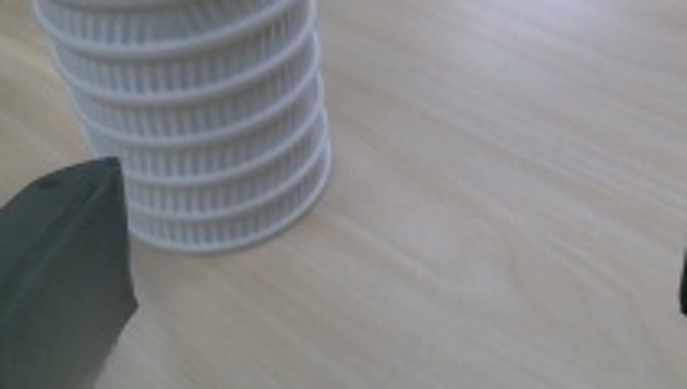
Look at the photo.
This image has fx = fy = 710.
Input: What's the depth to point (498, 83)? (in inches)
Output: Point (498, 83) sits about 10.9 in away.
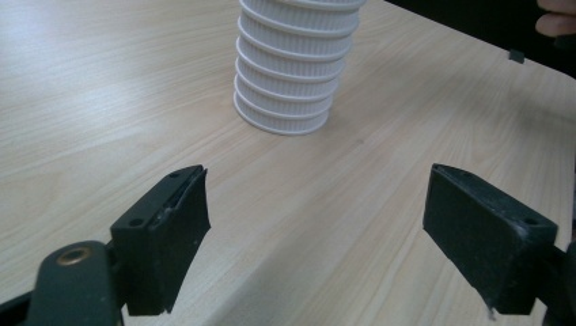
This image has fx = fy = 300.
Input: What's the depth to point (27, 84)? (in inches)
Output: Point (27, 84) sits about 8.2 in away.
